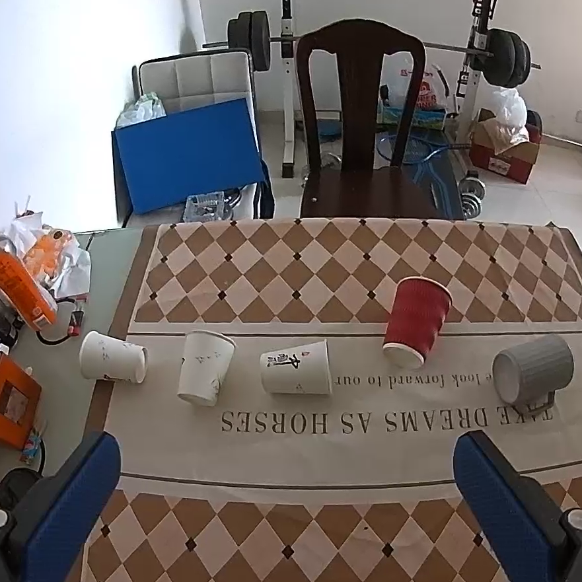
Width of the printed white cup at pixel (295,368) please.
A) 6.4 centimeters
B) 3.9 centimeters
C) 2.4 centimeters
A)
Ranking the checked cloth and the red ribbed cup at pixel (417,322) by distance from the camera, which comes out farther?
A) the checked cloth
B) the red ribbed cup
A)
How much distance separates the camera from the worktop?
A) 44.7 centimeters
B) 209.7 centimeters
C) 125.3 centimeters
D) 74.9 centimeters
D)
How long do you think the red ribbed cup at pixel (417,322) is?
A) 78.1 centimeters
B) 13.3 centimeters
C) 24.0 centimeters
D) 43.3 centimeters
B)
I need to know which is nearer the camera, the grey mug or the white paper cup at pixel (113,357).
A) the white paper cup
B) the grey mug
B)
